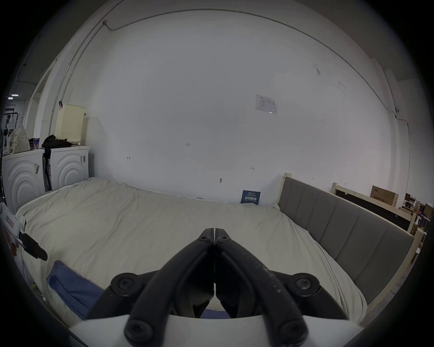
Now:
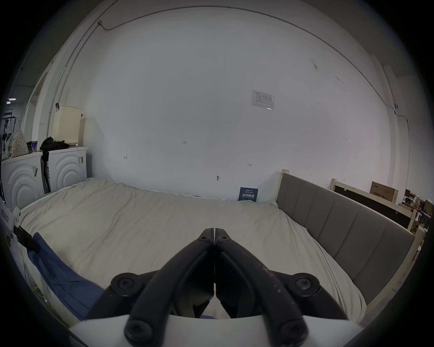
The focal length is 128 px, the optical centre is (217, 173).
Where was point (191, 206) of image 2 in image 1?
[194, 208]
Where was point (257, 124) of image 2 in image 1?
[260, 128]
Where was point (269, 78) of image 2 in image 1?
[272, 83]
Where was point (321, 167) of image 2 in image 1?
[322, 171]
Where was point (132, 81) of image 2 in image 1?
[136, 82]
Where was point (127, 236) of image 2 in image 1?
[131, 237]
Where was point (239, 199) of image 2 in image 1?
[242, 202]
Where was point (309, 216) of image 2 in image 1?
[310, 219]
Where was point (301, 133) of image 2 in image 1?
[303, 137]
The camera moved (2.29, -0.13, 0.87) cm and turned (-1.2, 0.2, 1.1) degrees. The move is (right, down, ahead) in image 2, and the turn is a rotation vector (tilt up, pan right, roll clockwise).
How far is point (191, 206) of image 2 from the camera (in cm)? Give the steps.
Match in image 1: (194, 208)
Lens distortion: small
With the camera's turn undone = (194, 208) rotated by (1.2, -0.2, -1.1) degrees = (194, 206)
Parallax in x = 194 - 191 = 3 px, too small to triangulate
Depth ~ 89.5 cm
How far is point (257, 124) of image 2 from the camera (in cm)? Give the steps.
Match in image 1: (260, 128)
Lens distortion: too large to triangulate
Depth ~ 107.9 cm
